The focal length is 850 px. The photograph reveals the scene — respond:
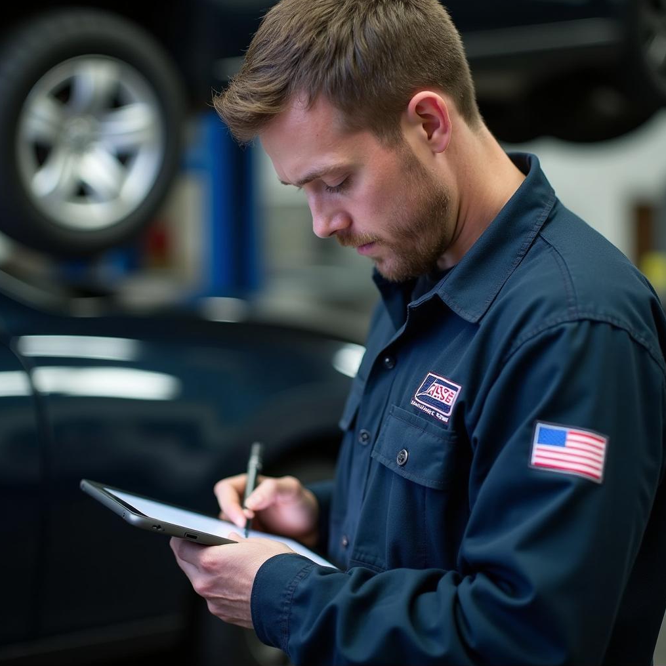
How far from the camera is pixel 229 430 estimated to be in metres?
2.12

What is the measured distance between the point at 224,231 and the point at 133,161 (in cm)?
161

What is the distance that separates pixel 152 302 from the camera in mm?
2545

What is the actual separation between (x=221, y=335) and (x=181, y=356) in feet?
0.54

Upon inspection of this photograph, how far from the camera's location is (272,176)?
10.9m

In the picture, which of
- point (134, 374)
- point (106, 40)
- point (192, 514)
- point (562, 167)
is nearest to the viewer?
point (192, 514)

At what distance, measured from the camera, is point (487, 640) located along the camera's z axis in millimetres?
861

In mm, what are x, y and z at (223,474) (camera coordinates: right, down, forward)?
(-270, 348, 2096)

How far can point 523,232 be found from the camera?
1028mm

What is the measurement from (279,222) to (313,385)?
9612 millimetres

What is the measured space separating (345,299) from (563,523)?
7.44 m

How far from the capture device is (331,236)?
3.74 feet

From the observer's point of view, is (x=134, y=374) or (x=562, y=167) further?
(x=562, y=167)

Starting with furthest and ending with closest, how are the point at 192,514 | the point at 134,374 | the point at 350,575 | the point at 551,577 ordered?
the point at 134,374 → the point at 192,514 → the point at 350,575 → the point at 551,577

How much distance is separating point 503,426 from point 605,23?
7.86ft

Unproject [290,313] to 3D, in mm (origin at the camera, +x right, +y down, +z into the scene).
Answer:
(-139, -62, 2775)

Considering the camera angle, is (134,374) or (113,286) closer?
(134,374)

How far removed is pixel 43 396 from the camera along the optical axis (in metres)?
1.92

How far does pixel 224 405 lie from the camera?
2137 millimetres

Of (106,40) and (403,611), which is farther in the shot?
(106,40)

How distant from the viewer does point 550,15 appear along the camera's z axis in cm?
294

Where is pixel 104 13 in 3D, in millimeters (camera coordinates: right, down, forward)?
(-685, -956, 2542)

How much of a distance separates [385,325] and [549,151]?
939 cm
